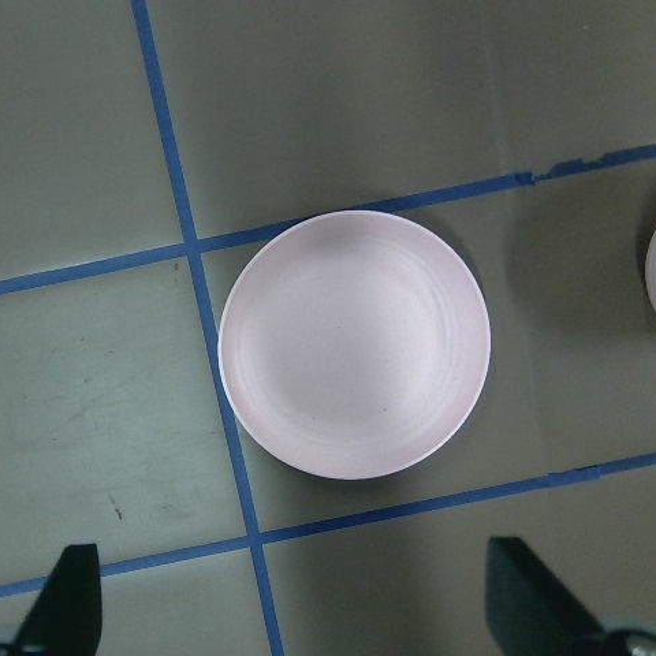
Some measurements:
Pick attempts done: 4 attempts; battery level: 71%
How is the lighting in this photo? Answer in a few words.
Rather dim, with soft shadows
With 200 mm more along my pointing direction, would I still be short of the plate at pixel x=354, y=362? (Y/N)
Y
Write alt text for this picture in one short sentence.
A round, pale pink dish sits on a surface marked with blue lines, seen from above.
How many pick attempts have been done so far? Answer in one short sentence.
So far, 4 pick attempts have been done.
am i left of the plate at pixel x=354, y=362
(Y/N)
Y
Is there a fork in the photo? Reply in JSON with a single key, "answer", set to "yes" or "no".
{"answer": "no"}
